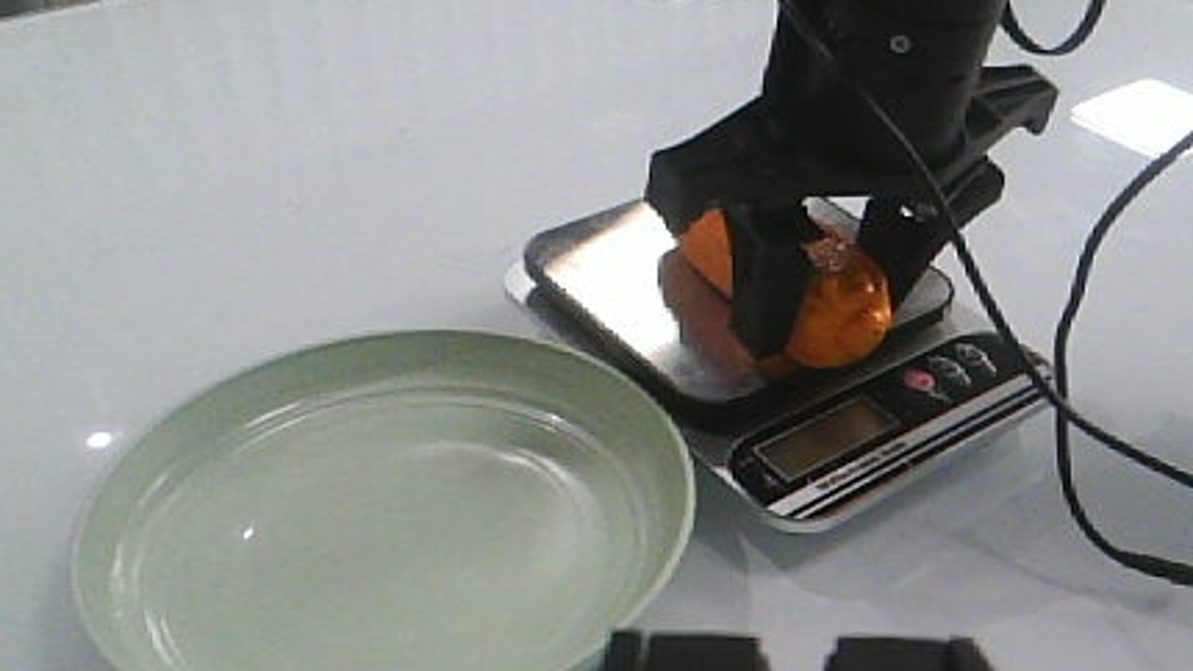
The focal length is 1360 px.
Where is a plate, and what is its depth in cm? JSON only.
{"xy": [389, 533], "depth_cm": 47.2}
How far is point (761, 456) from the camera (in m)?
0.483
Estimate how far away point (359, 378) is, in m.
0.522
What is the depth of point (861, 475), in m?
0.478
